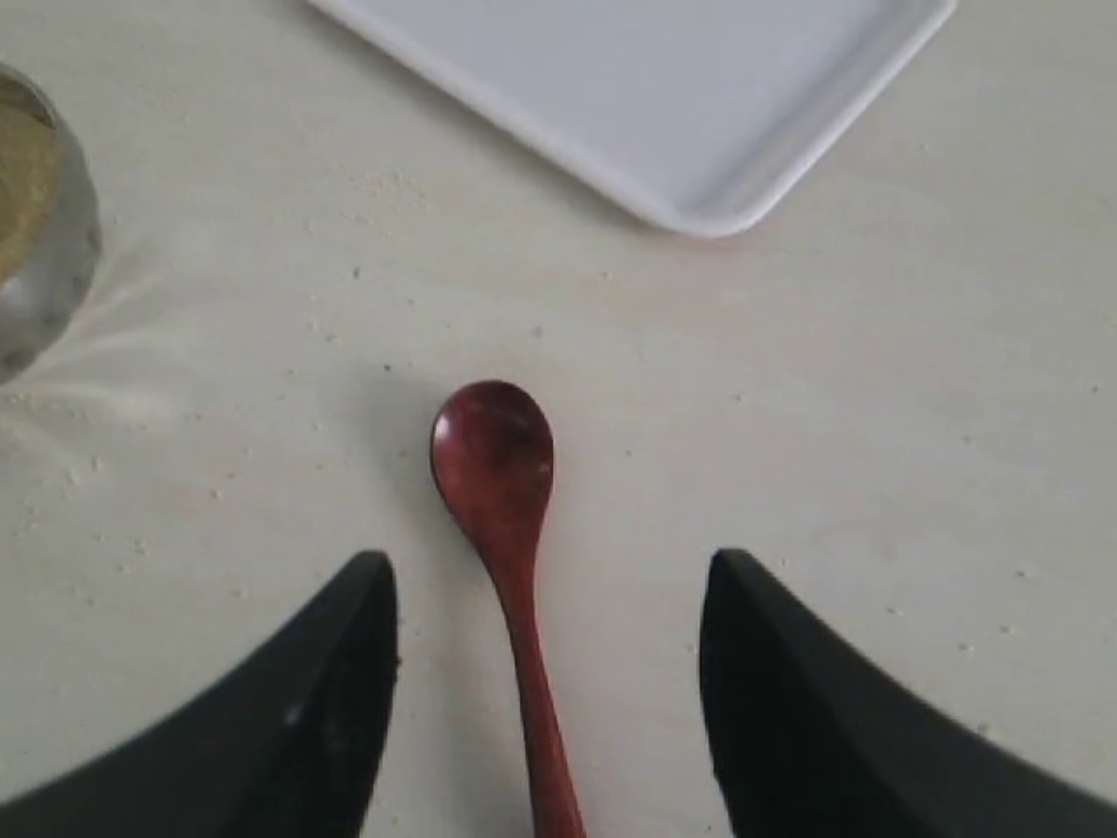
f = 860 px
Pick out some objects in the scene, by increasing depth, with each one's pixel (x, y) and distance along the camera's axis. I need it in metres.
- silver metal bowl: [39, 299]; 0.276 m
- dark red wooden spoon: [493, 447]; 0.278 m
- white plastic tray: [695, 117]; 0.357 m

